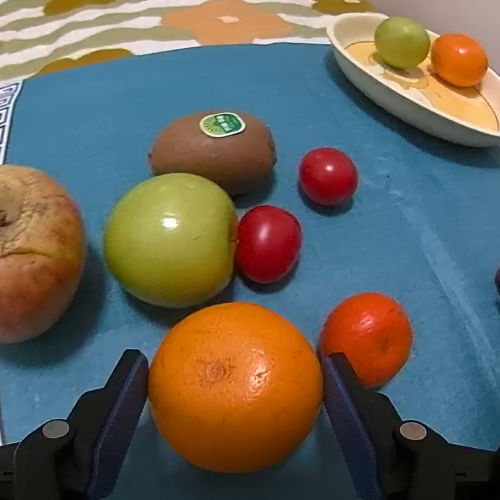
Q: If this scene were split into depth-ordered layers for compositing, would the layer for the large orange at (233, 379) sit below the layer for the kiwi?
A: no
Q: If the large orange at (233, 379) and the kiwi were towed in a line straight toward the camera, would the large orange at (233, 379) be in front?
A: yes
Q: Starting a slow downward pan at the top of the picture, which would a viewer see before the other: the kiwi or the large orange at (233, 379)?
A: the kiwi
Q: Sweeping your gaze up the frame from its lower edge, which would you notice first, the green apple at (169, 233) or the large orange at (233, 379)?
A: the large orange
